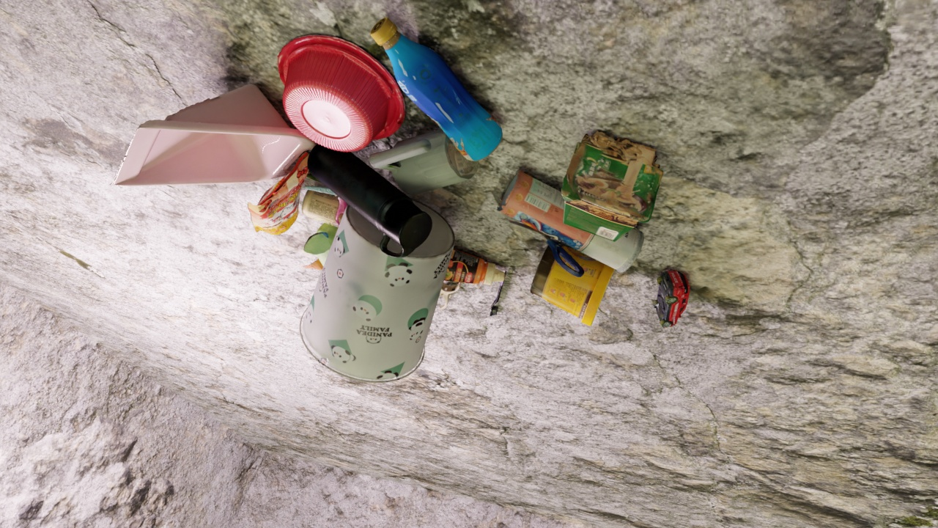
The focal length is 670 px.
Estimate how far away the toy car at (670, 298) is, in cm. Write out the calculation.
Opposite edges: (675, 269), (667, 327)
True span parallel to the image plane ≈ 9.6 cm
Apparent span = √((675 − 667)² + (327 − 269)²) = 59 px
Distance from the camera = focal length × true span / apparent span = 670 × 9.6 / 59 = 109.0 cm
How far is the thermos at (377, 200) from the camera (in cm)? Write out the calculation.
Opposite edges: (317, 145), (419, 246)
True span parallel to the image plane ≈ 21.6 cm
Apparent span = √((419 − 317)² + (246 − 145)²) = 144 px
Distance from the camera = focal length × true span / apparent span = 670 × 21.6 / 144 = 100.5 cm
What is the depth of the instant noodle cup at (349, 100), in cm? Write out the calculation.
Opposite edges: (282, 98), (403, 98)
True span parallel to the image plane ≈ 17.2 cm
Apparent span = 403 − 282 = 121 px
Distance from the camera = focal length × true span / apparent span = 670 × 17.2 / 121 = 95.2 cm
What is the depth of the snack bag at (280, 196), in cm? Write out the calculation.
Opposite edges: (307, 152), (256, 230)
True span parallel to the image plane ≈ 15.8 cm
Apparent span = √((307 − 256)² + (230 − 152)²) = 93 px
Distance from the camera = focal length × true span / apparent span = 670 × 15.8 / 93 = 113.8 cm
